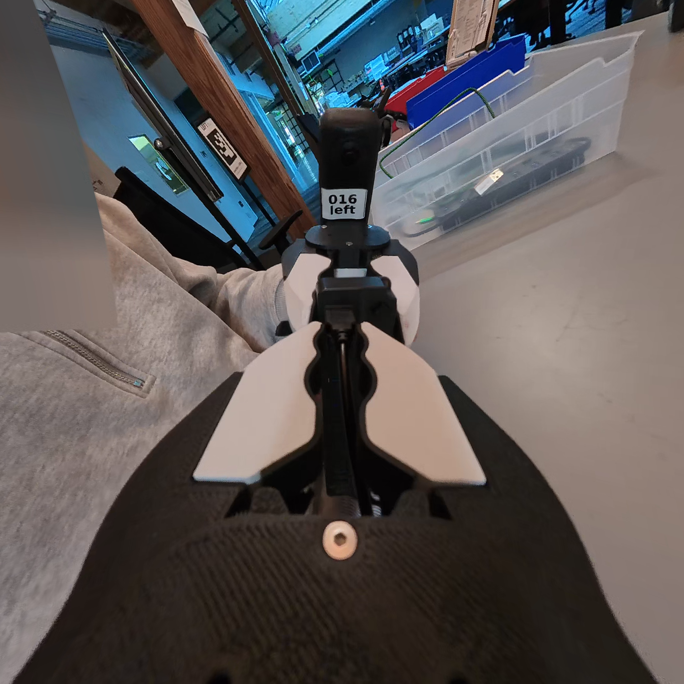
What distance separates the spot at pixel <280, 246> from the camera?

111.0 centimeters or so.

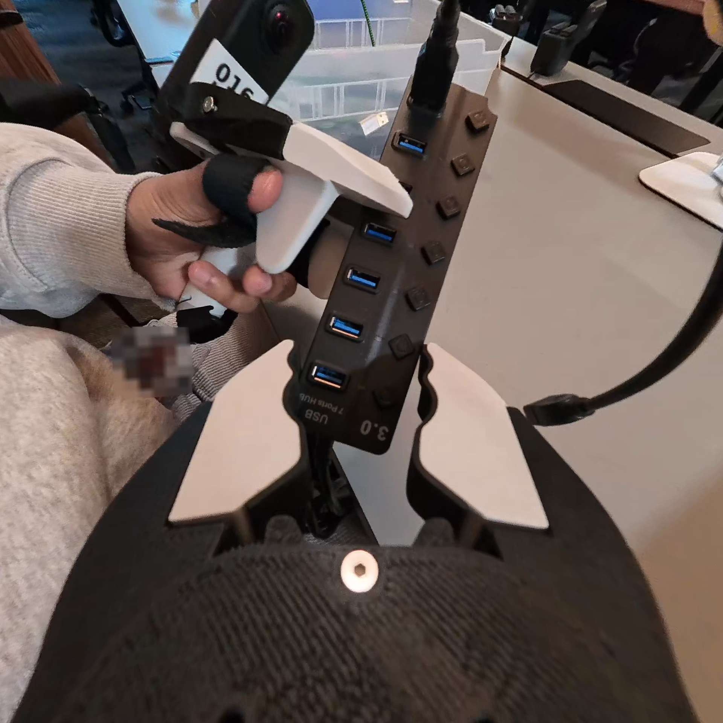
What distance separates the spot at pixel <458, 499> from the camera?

6.6 centimeters or so.

